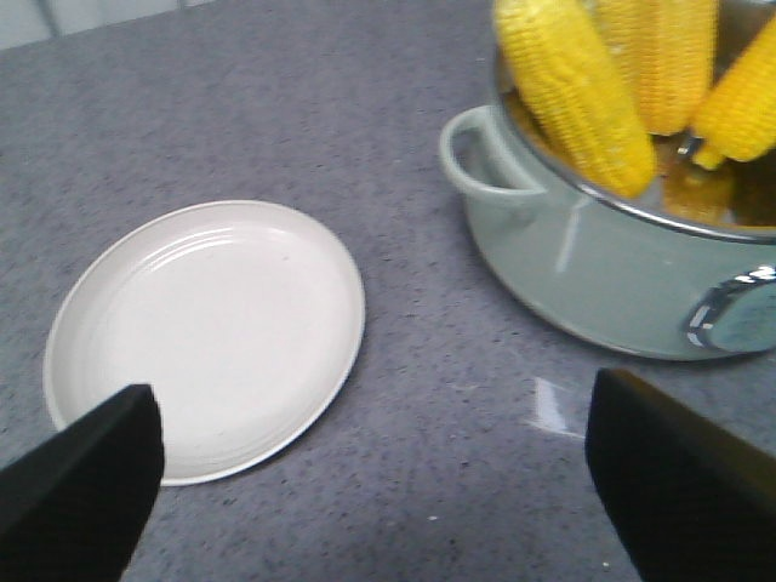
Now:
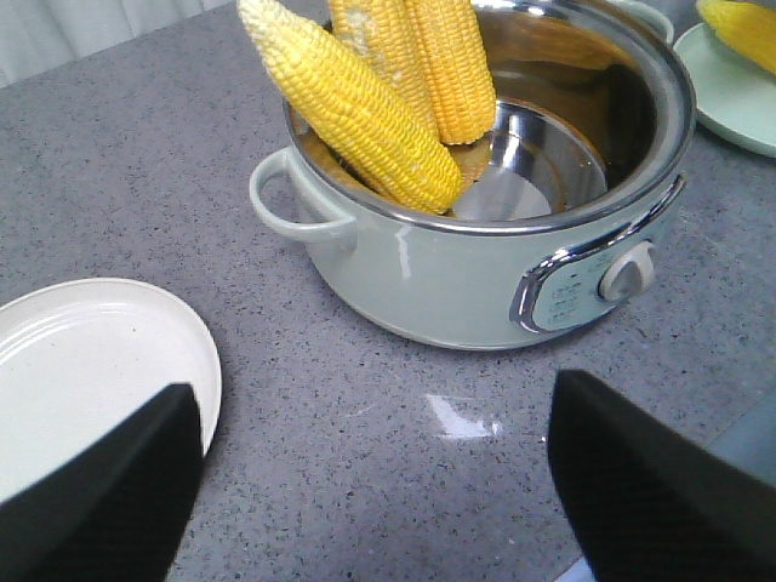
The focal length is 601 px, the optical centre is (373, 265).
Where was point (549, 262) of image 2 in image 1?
[747, 277]
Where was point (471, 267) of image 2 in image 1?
[658, 267]
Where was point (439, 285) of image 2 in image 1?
[614, 279]
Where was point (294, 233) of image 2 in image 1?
[476, 193]
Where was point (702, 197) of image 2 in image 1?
out of view
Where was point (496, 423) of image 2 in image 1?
hidden
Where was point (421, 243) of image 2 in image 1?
[610, 230]
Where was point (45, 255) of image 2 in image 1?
[216, 169]
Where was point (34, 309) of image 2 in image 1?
[202, 217]
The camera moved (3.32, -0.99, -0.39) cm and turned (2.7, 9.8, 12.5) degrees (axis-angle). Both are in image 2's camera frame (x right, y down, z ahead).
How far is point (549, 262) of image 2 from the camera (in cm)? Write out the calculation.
Match in image 1: (747, 277)
Lens distortion: small
Corrected for the turn = (747, 277) rotated by (-2.7, -9.8, -12.5) degrees = (615, 239)
Parallax in x = 615 - 549 = 66 px
Pixels from centre = 615 - 373 = 242 px
Depth = (focal length * move right - pixels from centre * move ahead) / parallax = (601 * 3.32 - 242 * (-0.39)) / 66 = (1995.32 - (-94.38)) / 66 = 2089.7 / 66 = 31.7 cm
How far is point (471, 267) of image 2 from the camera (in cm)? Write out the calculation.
Match in image 1: (658, 267)
Lens distortion: small
Corrected for the turn = (658, 267) rotated by (-2.7, -9.8, -12.5) degrees = (538, 247)
Parallax in x = 538 - 471 = 67 px
Pixels from centre = 538 - 373 = 165 px
Depth = (focal length * move right - pixels from centre * move ahead) / parallax = (601 * 3.32 - 165 * (-0.39)) / 67 = (1995.32 - (-64.35)) / 67 = 2059.67 / 67 = 30.7 cm
